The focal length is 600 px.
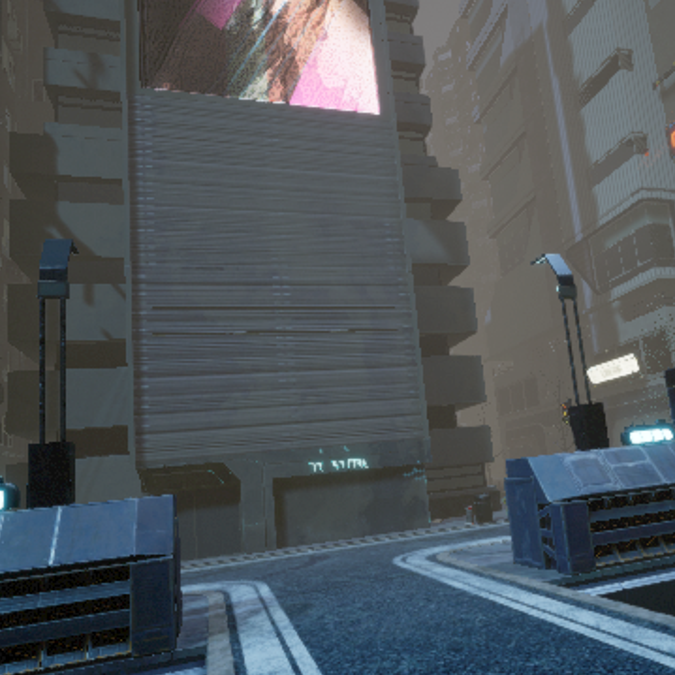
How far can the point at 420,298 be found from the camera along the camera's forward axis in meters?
25.0

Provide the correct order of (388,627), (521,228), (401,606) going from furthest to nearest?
(521,228), (401,606), (388,627)

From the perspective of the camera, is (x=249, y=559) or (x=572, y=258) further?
(x=572, y=258)

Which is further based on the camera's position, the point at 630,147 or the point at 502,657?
the point at 630,147

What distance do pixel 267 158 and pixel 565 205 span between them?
29.9 m

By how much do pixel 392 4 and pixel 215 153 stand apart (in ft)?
43.2

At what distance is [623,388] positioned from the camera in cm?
3765

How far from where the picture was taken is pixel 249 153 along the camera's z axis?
21734 millimetres

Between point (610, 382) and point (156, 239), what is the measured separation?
31643 millimetres

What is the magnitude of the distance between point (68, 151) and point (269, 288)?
9289mm

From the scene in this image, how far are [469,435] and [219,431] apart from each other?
33.3 feet

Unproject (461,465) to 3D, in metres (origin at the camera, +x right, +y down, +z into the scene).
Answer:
(5.20, 5.27, 23.93)

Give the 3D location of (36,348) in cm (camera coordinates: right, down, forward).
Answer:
(-1019, 48, 2292)

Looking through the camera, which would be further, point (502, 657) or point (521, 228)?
point (521, 228)

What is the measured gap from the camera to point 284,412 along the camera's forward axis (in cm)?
1976

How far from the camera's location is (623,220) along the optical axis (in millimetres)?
38304

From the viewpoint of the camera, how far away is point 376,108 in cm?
2516

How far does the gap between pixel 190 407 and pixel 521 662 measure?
15090 mm

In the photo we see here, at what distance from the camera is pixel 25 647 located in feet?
26.2

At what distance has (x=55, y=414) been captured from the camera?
21412 mm

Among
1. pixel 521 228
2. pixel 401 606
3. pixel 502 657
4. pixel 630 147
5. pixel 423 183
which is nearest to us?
pixel 502 657

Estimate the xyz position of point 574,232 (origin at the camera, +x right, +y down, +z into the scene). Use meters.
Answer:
(17.77, -7.79, 42.90)

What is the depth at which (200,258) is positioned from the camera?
20.5 m
